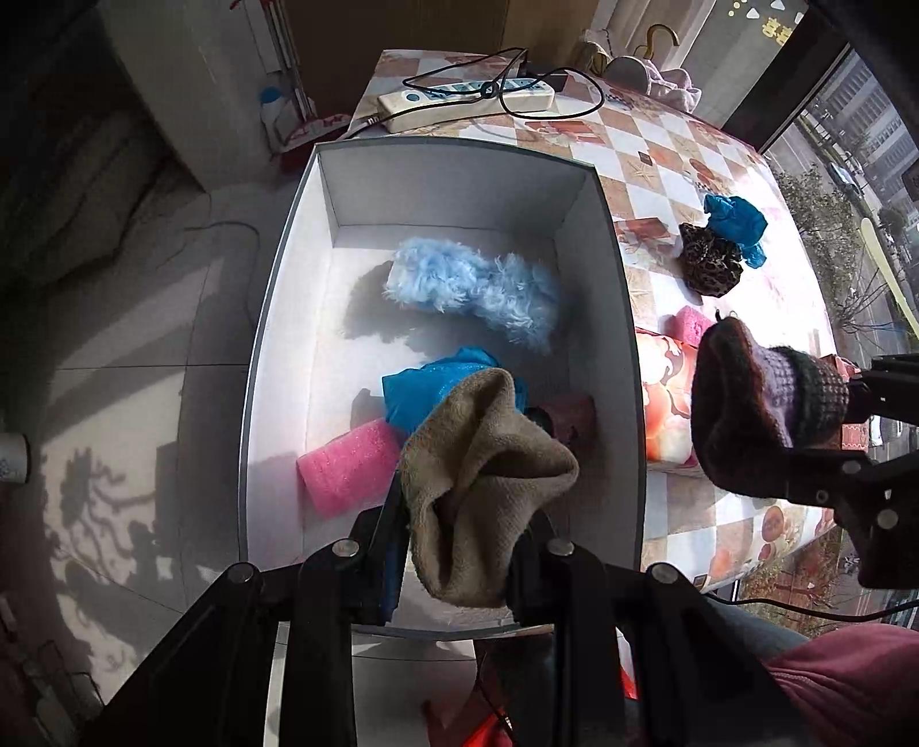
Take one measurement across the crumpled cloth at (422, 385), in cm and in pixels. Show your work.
Real size ≈ 7.2 cm
Endpoints: (386, 413), (473, 347)
Size in pixels = √((473 - 386)² + (413 - 347)²) = 109 px
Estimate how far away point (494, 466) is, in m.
0.09
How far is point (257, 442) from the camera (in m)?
0.16
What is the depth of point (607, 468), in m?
0.20
